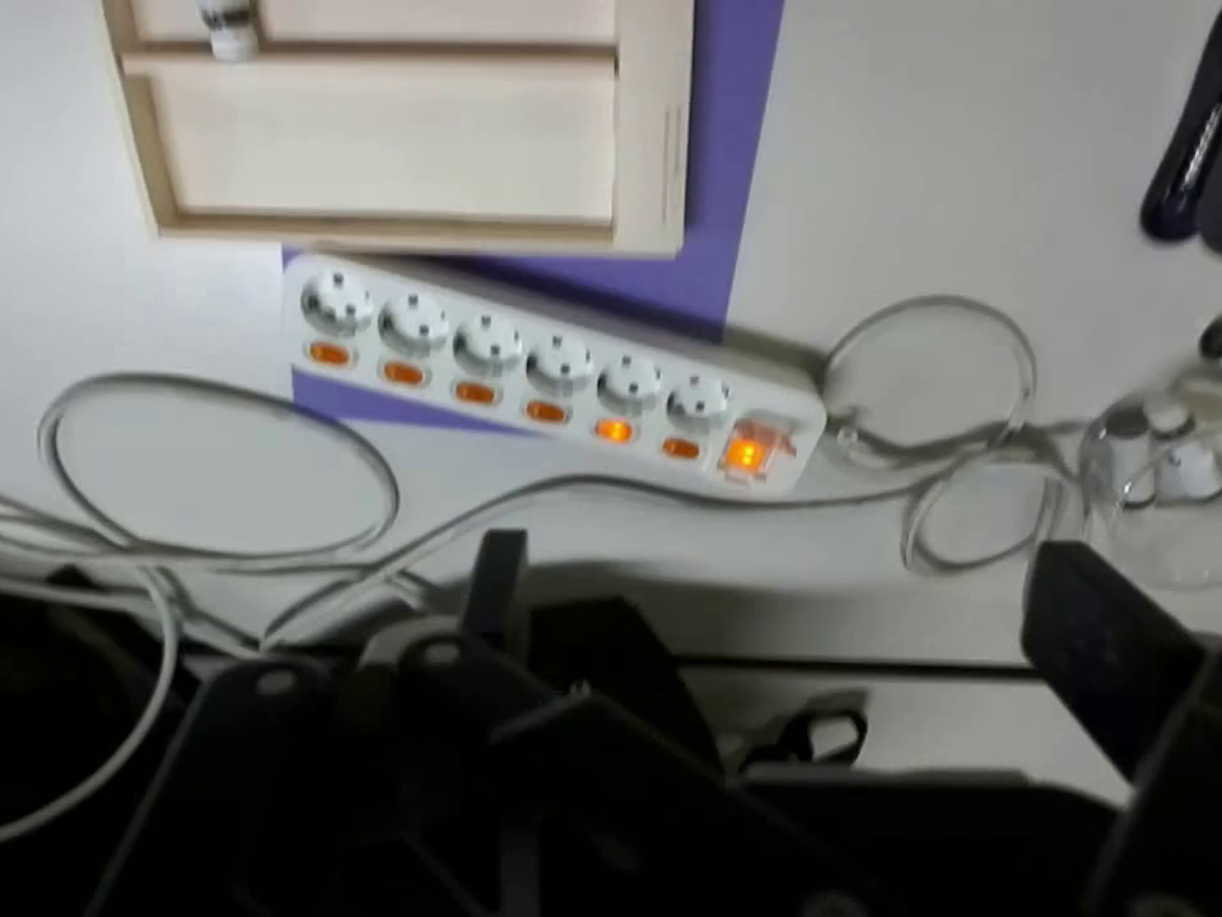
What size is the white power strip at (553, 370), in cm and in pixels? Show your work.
True size ≈ 31.3 cm
Edge pixels: (283, 294), (815, 444)
Apparent size = √((815 − 283)² + (444 − 294)²) = 553 px
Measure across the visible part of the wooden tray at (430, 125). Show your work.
True size ≈ 28.7 cm
Edge pixels: (129, 127), (686, 127)
Apparent size = 686 − 129 = 557 px
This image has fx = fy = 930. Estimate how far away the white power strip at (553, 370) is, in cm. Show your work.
Depth = focal length × true size / apparent size = 930 × 31.3 / 553 = 52.6 cm
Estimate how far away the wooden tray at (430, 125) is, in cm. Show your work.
Depth = focal length × true size / apparent size = 930 × 28.7 / 557 = 47.9 cm
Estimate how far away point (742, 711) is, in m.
0.725
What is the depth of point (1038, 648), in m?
0.158
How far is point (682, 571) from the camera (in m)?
0.651
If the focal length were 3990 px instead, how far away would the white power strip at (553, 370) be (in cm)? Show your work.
Depth = focal length × true size / apparent size = 3990 × 31.3 / 553 = 225.8 cm
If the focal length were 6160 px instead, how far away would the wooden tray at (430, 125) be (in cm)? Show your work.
Depth = focal length × true size / apparent size = 6160 × 28.7 / 557 = 317.4 cm
